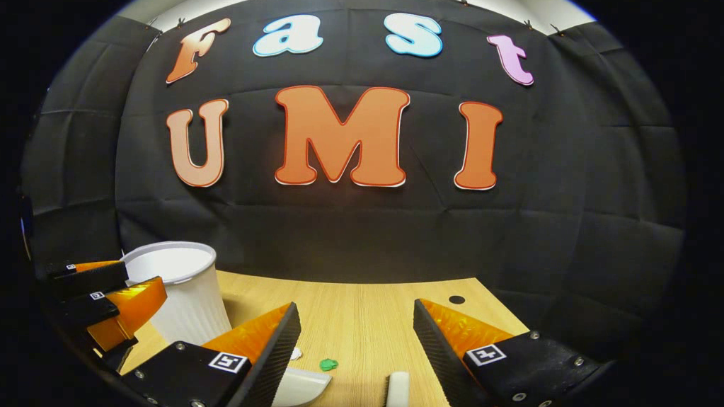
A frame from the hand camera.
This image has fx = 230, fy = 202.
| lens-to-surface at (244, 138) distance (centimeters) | 54.0 |
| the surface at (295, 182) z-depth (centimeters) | 57.3 |
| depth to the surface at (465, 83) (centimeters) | 53.1 |
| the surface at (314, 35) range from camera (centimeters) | 47.6 |
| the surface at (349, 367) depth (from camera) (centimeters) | 32.7 |
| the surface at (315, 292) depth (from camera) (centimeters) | 61.4 |
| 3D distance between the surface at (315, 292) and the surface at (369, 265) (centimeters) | 18.5 |
